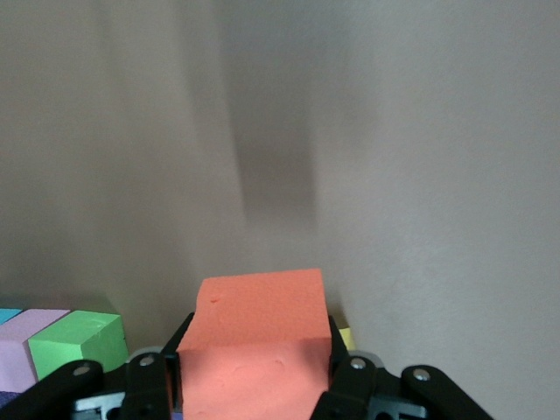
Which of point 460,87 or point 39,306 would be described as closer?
point 460,87

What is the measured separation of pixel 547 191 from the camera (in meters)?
0.247

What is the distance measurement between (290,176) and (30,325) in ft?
1.055

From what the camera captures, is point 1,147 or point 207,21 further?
point 1,147

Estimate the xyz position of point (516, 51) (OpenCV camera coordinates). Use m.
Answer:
(0.159, -0.111, 0.229)

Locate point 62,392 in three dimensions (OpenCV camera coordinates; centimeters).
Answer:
(-6.3, 5.1, 9.6)

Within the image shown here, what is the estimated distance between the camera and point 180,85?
28.6cm

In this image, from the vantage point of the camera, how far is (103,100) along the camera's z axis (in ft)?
1.003

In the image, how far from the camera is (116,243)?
345mm

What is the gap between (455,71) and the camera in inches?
9.44

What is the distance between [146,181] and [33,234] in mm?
161

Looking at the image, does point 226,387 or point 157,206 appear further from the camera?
point 157,206

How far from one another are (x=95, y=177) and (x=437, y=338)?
1.155 feet

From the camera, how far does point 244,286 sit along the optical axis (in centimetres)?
16.3

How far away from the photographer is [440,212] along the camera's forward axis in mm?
267

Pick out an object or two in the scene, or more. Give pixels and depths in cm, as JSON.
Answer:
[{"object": "orange block", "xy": [255, 350], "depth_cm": 12.2}]

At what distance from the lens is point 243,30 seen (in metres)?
0.264

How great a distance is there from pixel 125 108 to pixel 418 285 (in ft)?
0.987
